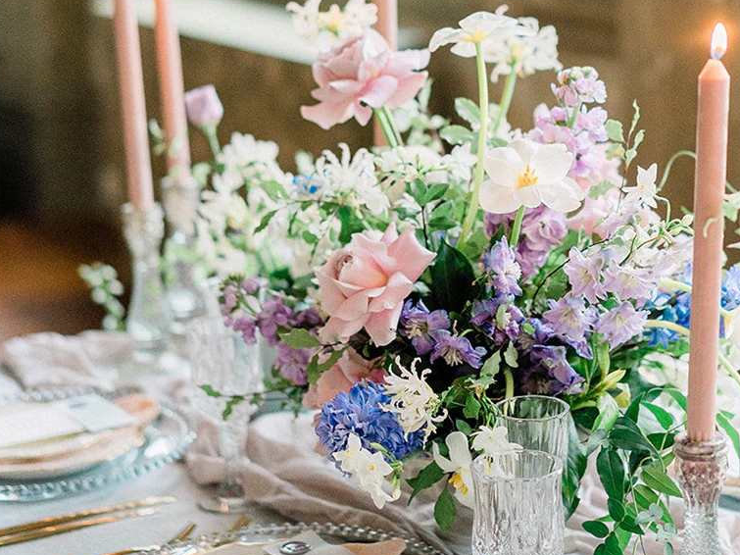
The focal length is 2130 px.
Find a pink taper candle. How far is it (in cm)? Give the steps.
Location: (708, 244)
Edge pixels: (699, 441), (719, 24)
Apparent span = √((719 - 699)² + (441 - 24)²) = 417 px
Real span ≈ 25.8 cm
Distance from the camera = focal length · real span / apparent span = 2130 · 25.8 / 417 = 131.8 cm
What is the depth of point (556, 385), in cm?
151.4
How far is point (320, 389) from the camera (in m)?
1.58
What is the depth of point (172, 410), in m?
1.96
